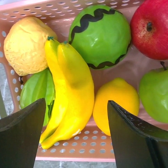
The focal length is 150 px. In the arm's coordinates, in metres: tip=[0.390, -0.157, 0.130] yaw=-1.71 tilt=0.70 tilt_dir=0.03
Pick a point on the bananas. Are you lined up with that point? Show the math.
Bananas: at (72, 87)
Where the gripper would land, going straight down: (83, 91)
Offset right in the picture ≈ -0.012 m
Offset up in the picture ≈ 0.006 m
Picture right, in the arm's axes = (cos(yaw), sin(yaw)) = (cos(-1.71), sin(-1.71)) = (-0.139, -0.990)
Picture up, in the arm's axes = (-sin(yaw), cos(yaw)) = (0.990, -0.139)
Move = offset right * picture right + offset up * picture up = -0.012 * (-0.139, -0.990) + 0.006 * (0.990, -0.139) = (0.008, 0.011) m
New position = tip + move = (0.390, -0.157) + (0.008, 0.011) = (0.398, -0.146) m
Distance to move = sqrt(0.008^2 + 0.011^2) = 0.014 m
Lined up (within 0.02 m)? 0.014 < 0.02, so yes
